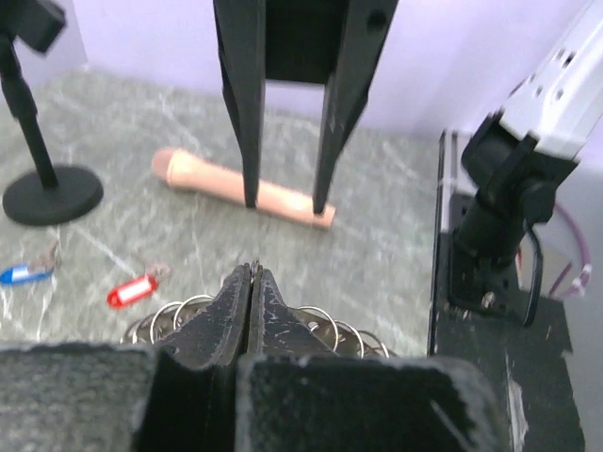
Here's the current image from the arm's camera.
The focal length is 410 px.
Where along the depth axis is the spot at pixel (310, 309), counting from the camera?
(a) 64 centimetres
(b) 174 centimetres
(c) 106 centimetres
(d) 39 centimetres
(d)
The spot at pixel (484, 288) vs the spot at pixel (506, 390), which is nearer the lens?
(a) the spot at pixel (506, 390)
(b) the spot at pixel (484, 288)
(a)
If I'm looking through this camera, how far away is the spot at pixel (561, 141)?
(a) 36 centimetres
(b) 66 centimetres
(a)
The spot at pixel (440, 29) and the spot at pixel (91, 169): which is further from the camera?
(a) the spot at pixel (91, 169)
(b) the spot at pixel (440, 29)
(b)
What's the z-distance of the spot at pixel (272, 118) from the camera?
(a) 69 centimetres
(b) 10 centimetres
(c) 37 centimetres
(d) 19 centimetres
(a)
